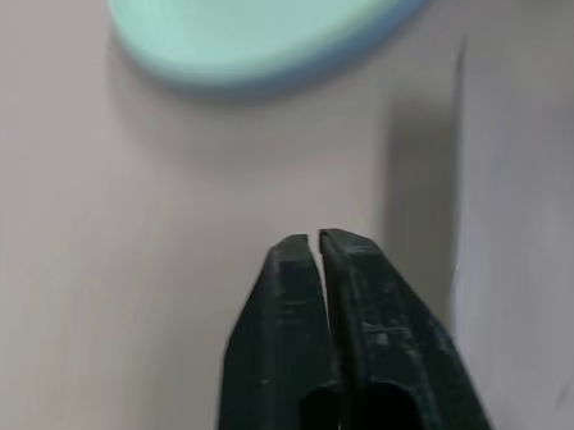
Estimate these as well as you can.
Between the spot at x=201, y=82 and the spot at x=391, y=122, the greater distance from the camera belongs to the spot at x=201, y=82.
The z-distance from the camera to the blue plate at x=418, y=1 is 191mm.
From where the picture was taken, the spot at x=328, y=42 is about 201mm away.
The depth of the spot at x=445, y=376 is 64mm.
